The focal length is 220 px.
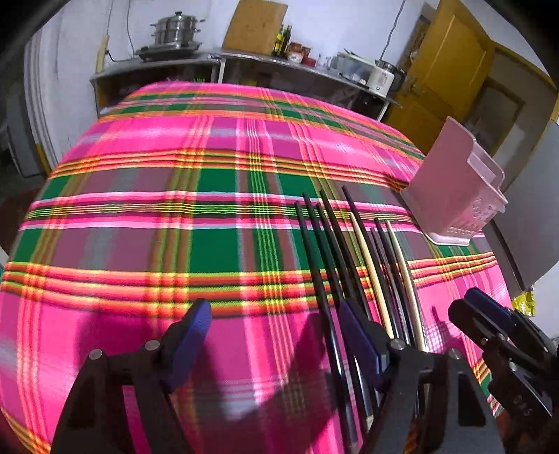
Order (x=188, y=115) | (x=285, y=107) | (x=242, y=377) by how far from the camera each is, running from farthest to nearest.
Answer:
(x=285, y=107), (x=188, y=115), (x=242, y=377)

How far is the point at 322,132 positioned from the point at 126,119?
1.027 feet

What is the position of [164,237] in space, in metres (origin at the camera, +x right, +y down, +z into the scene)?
(-0.082, -0.005, 0.141)

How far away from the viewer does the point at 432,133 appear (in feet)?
4.21

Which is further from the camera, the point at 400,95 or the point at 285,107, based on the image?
the point at 400,95

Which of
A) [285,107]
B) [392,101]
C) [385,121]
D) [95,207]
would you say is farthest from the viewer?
[385,121]

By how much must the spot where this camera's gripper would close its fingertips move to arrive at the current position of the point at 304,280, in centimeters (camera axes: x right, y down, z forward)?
(2.0, -0.9, 2.1)

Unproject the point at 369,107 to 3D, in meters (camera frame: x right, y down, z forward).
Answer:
(0.683, -1.014, 1.245)

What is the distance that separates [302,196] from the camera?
202 mm

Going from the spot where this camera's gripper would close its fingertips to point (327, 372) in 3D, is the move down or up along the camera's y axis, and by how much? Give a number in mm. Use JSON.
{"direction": "down", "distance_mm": 47}

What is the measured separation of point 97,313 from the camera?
97mm

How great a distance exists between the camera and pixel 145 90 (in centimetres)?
31.5

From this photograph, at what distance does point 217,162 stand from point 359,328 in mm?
194

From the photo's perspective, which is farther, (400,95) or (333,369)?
(400,95)

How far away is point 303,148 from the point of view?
0.26 m

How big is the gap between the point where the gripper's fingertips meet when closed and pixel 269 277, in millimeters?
20

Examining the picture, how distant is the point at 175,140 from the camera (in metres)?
0.21

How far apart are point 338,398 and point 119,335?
0.465ft

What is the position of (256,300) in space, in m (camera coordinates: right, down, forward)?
(-0.013, 0.036, 0.135)

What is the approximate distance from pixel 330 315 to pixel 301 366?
0.134ft

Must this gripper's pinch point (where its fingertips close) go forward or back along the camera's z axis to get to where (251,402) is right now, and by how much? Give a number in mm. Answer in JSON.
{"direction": "back", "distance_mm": 34}

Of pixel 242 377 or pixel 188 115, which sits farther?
pixel 188 115

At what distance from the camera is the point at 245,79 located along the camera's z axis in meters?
1.08

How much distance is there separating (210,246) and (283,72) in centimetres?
148.4

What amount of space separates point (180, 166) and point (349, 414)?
250mm

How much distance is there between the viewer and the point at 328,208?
7.87 inches

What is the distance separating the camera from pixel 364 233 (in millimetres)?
192
